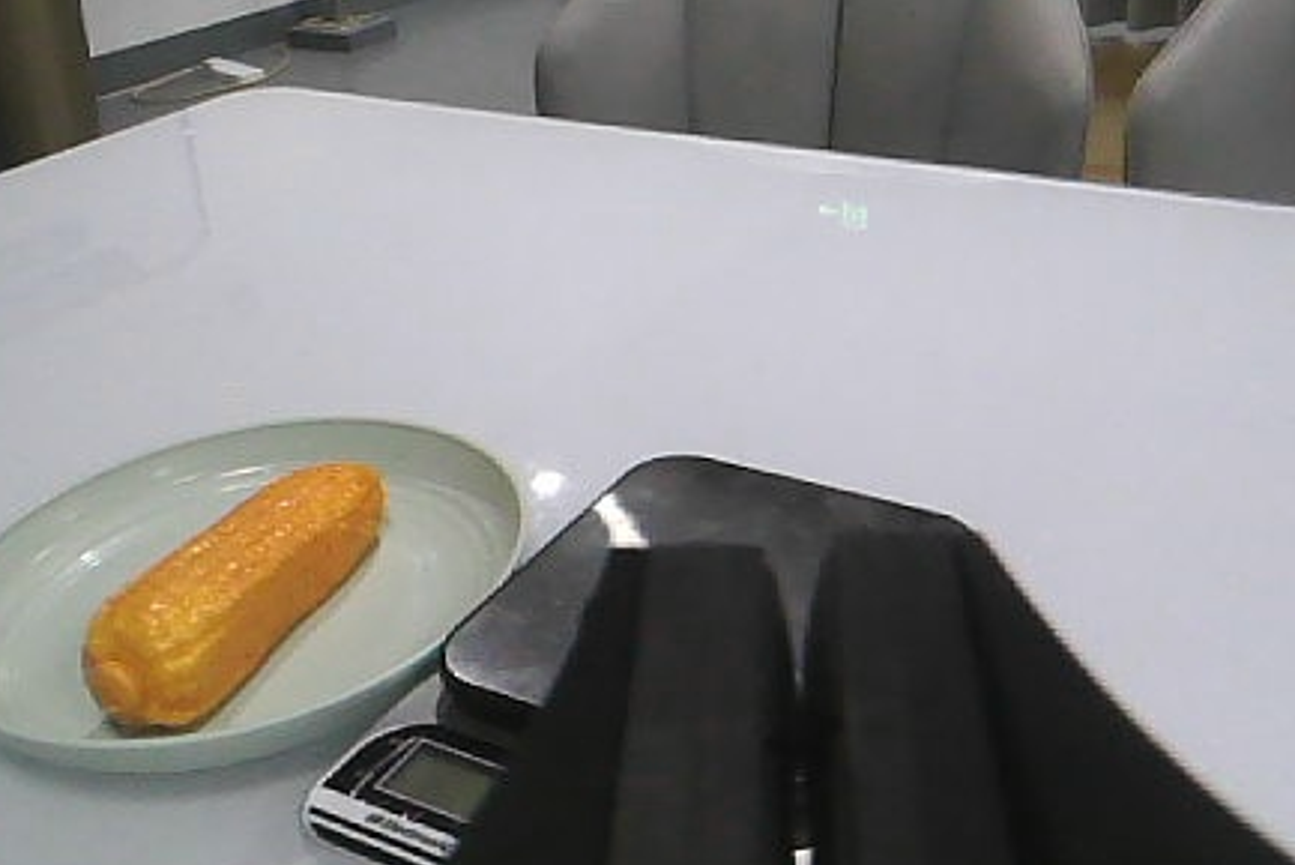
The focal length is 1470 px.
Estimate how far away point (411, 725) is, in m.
0.440
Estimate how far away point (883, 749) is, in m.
0.087
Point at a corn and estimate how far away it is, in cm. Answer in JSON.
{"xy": [189, 630], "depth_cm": 46.3}
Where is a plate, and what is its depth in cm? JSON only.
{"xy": [16, 612], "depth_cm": 52.2}
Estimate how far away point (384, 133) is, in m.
1.093
